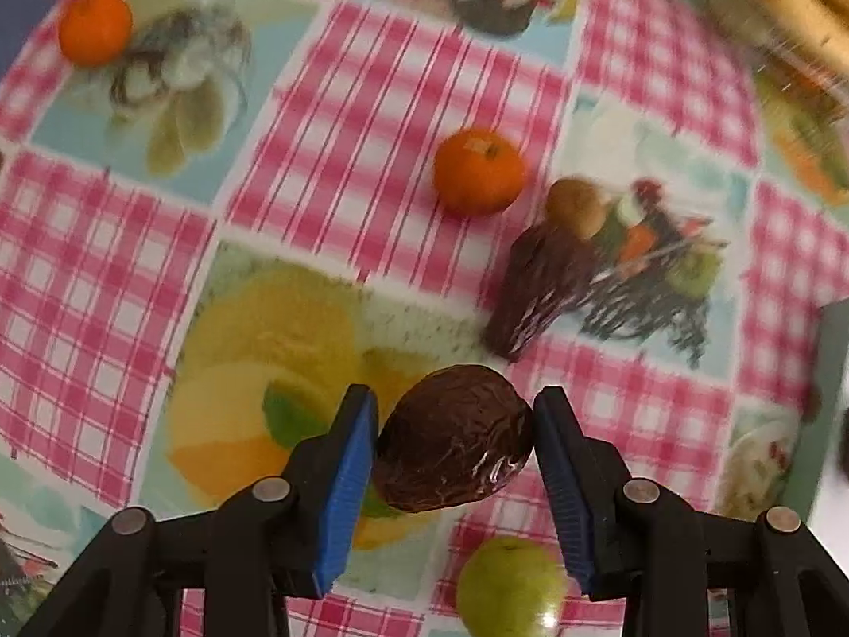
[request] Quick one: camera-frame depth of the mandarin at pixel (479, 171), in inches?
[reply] Around 7.0in
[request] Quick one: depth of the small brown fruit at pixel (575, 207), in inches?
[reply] Around 7.5in
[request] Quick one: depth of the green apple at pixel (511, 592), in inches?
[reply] Around 5.4in
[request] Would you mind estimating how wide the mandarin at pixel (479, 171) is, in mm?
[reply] Around 37mm
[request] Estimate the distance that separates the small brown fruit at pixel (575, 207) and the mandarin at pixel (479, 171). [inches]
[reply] Around 1.7in
